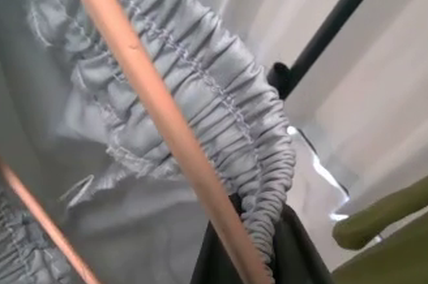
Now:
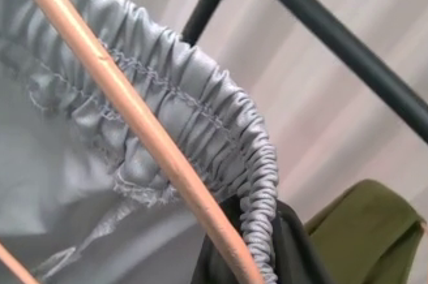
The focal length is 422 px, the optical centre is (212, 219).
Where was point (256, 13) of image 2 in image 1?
out of view
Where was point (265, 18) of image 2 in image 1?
out of view
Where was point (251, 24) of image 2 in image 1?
out of view
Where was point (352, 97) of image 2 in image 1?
out of view
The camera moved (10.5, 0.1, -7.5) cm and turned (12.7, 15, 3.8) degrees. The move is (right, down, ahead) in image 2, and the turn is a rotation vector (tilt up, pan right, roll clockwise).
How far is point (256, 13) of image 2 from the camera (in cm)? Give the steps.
Same point in image 1: out of view, so can't triangulate
Depth by eye ≈ 112.1 cm
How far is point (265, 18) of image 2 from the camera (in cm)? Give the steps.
Same point in image 1: out of view, so can't triangulate
Depth by eye ≈ 111.7 cm
